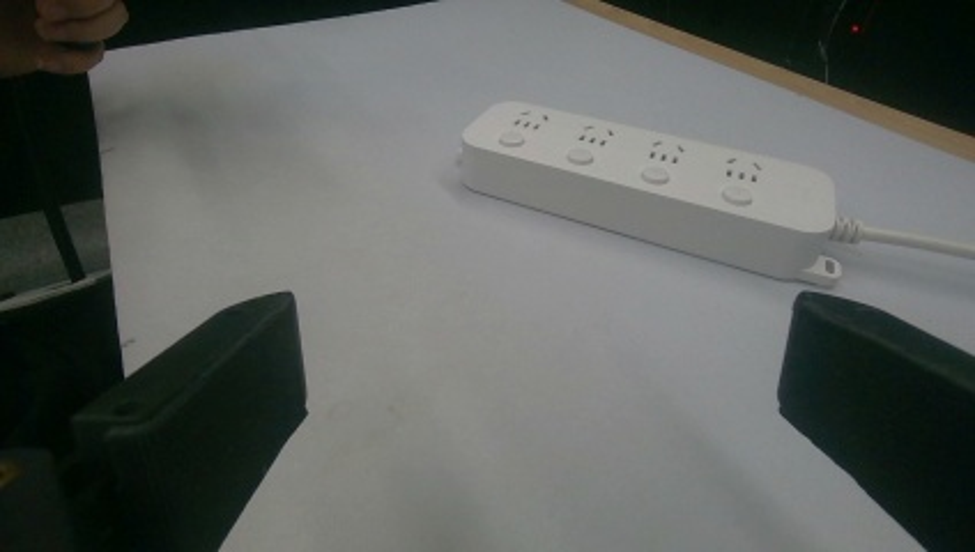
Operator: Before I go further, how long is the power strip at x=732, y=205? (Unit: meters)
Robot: 0.191 m
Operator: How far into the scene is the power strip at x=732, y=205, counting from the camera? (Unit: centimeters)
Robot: 24.6 cm
